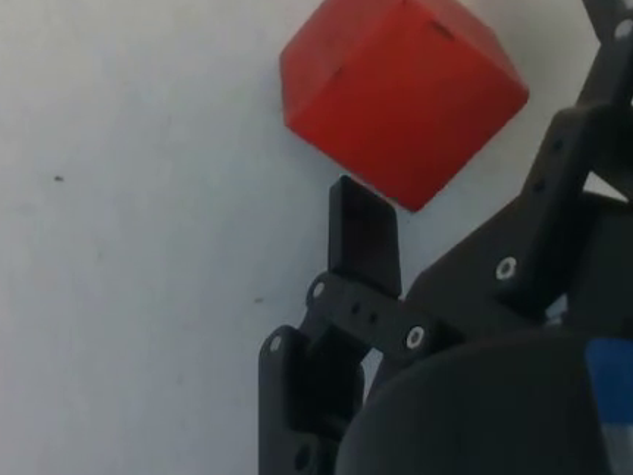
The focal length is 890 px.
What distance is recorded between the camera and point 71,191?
0.303 m

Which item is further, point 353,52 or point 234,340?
point 234,340

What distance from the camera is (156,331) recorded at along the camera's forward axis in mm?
339

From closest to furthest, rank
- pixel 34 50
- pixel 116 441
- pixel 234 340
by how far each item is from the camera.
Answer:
1. pixel 34 50
2. pixel 234 340
3. pixel 116 441

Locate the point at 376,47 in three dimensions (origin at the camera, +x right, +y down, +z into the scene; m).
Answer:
(0.016, -0.049, 0.230)

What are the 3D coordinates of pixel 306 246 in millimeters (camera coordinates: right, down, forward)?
(-4, 3, 322)

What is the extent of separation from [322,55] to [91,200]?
0.103 metres

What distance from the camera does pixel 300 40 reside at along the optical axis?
271mm

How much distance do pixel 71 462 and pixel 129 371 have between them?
0.179 feet

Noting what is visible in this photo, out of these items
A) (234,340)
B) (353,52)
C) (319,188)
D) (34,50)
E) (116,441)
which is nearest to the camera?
(353,52)

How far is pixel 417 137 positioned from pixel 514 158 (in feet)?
0.241

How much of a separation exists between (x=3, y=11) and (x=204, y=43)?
58mm

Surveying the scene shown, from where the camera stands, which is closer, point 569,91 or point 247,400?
point 569,91

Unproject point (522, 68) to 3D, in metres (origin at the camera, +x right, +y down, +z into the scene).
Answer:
(0.067, -0.055, 0.288)

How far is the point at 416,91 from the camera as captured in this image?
9.36 inches

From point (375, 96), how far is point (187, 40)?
0.071 metres

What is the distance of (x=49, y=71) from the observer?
279 millimetres

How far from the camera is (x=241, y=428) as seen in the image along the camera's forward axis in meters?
0.370

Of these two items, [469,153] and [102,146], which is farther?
[102,146]

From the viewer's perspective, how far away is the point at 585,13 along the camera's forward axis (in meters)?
0.279

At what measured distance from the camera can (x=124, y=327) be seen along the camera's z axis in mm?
337

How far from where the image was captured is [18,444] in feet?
1.201
